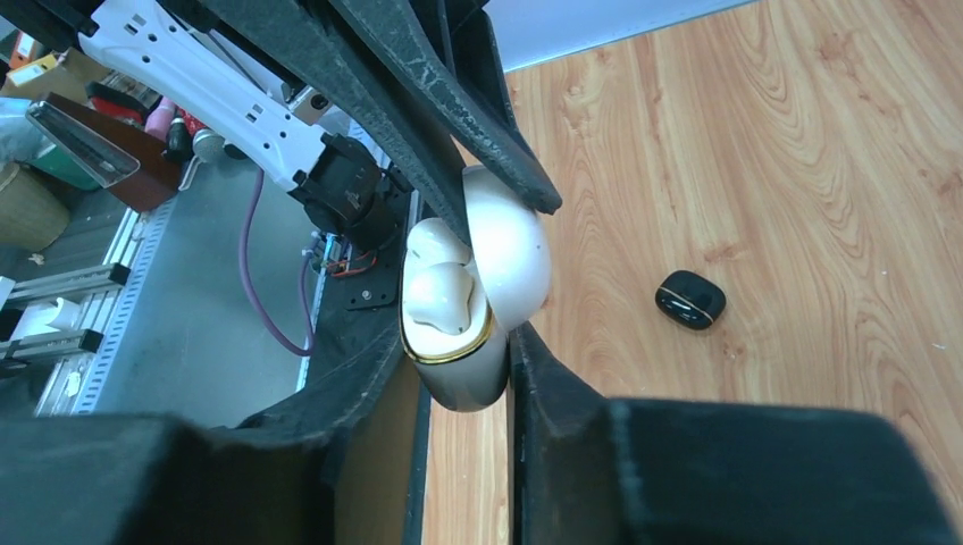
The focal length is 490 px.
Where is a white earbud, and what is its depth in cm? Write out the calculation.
Pixel: (443, 283)
Edge pixels: (404, 294), (468, 300)
Apparent size = √((468 - 404)² + (300 - 294)²) = 64 px
Real size ≈ 1.5 cm
Distance = focal length × real size / apparent size = 490 × 1.5 / 64 = 11.5 cm
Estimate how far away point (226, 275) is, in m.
0.678
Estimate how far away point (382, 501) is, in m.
0.090
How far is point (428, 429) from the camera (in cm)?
45.7
